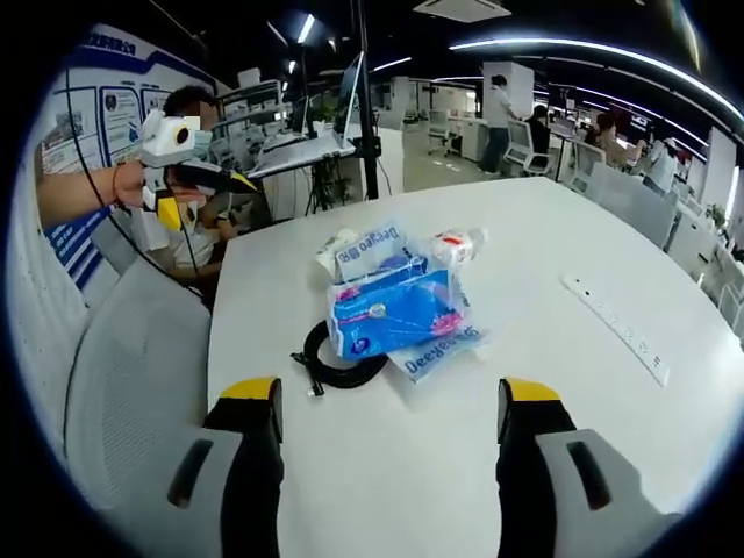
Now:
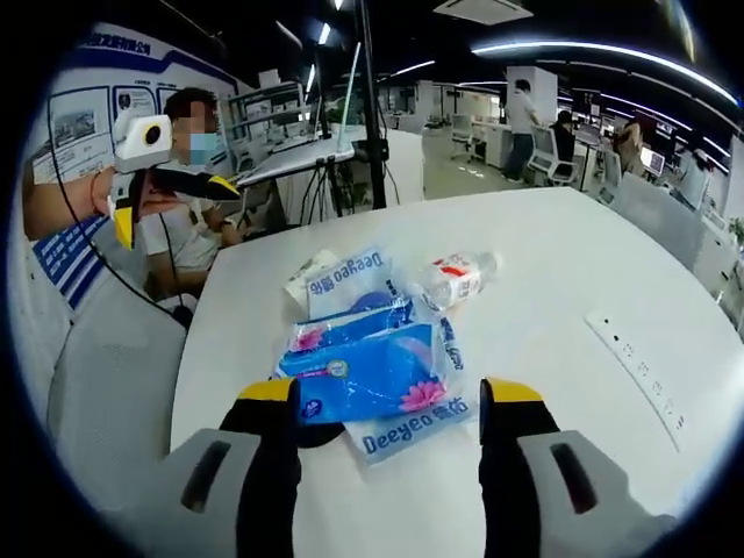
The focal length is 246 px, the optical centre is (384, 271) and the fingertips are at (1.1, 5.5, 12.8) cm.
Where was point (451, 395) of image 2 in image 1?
[465, 325]
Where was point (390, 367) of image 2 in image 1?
[418, 306]
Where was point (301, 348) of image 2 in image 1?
[344, 299]
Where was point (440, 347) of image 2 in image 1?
[454, 287]
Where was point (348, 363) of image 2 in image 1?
[386, 305]
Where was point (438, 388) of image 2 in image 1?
[457, 317]
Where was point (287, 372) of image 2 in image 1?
[339, 317]
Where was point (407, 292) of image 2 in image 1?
[420, 254]
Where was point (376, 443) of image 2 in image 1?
[416, 364]
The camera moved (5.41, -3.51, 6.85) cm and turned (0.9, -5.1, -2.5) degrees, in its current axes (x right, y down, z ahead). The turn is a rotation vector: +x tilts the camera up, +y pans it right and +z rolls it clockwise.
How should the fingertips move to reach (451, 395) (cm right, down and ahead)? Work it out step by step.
Same point in image 1: (465, 325)
Lens distortion: too large to triangulate
Estimated depth ≈ 18.4 cm
Right of the camera ≈ 5.7 cm
Down from the camera ≈ 10.5 cm
From the fingertips = (right, down, depth) - fingertips = (5.7, 10.5, 18.4) - (1.1, 5.5, 12.8) = (4.6, 5.0, 5.6) cm
Between the fingers? no
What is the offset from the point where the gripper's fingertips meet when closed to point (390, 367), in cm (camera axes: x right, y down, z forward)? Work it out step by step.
Same point in image 1: (418, 306)
Lens distortion: too large to triangulate
Estimated depth ≈ 18.8 cm
Right of the camera ≈ 0.5 cm
Down from the camera ≈ 7.8 cm
From the fingertips = (right, down, depth) - fingertips = (0.5, 7.8, 18.8) - (1.1, 5.5, 12.8) = (-0.6, 2.3, 6.0) cm
Between the fingers? no
